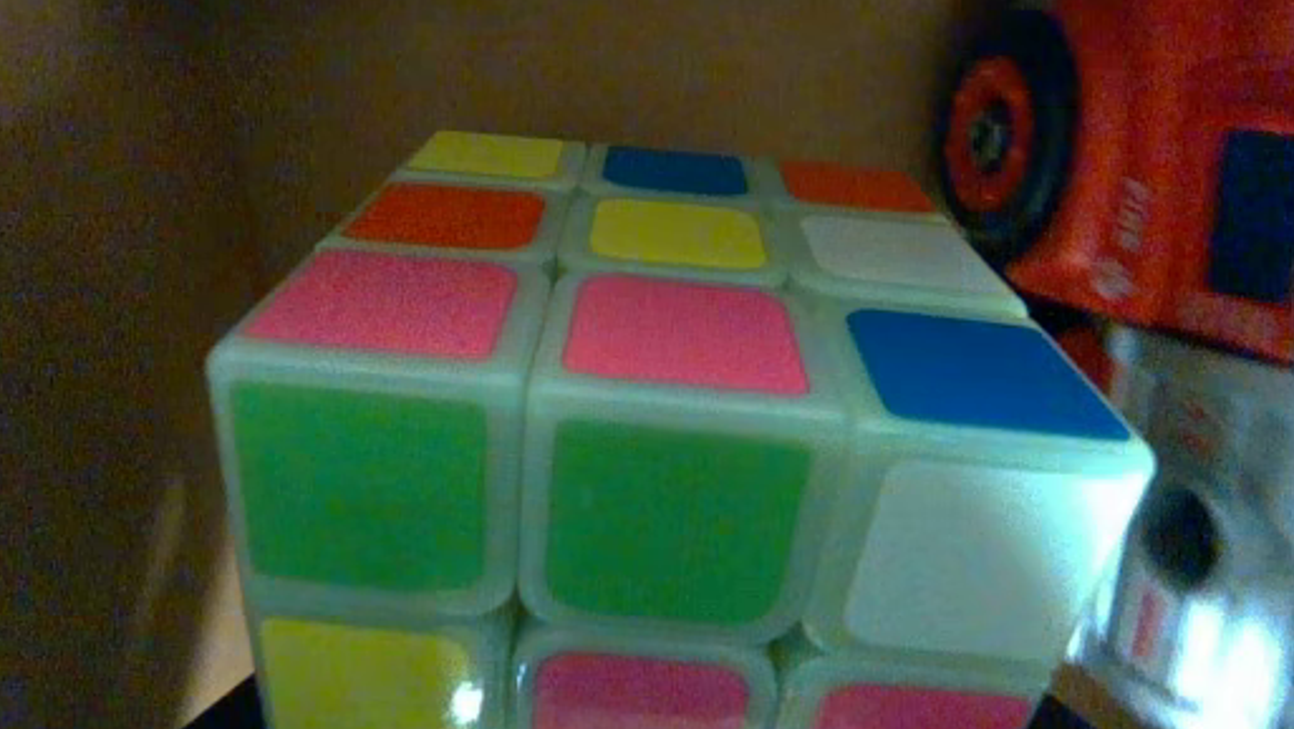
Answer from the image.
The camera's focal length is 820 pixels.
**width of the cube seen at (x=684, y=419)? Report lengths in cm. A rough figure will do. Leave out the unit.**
2

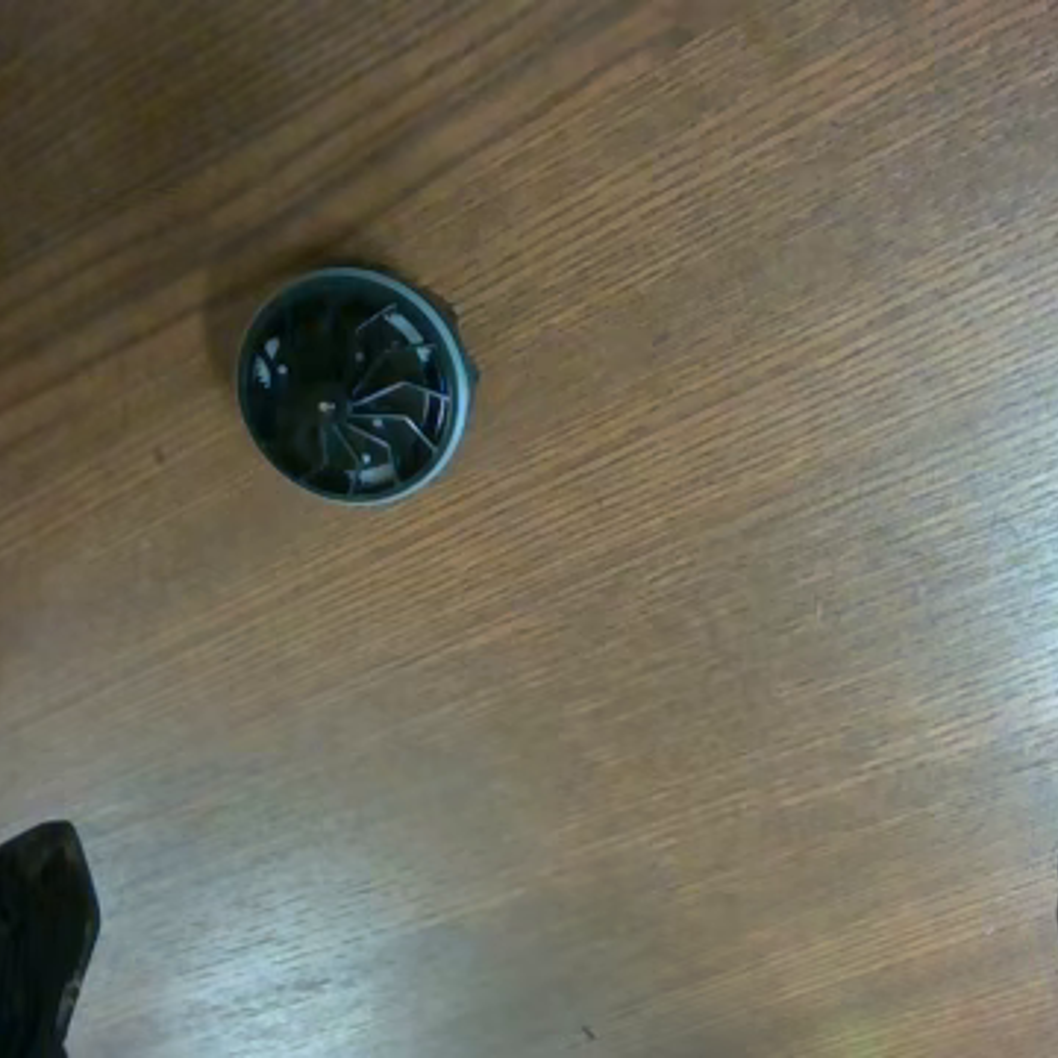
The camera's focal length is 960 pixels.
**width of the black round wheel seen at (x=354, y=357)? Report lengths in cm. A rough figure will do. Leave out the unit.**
5

